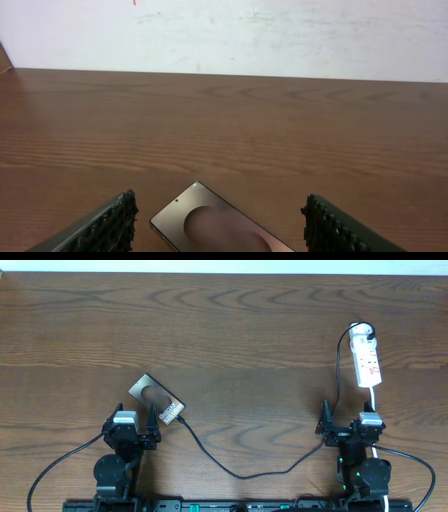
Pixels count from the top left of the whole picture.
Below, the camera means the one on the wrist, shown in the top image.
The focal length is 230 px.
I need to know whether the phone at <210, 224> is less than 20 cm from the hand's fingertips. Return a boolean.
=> True
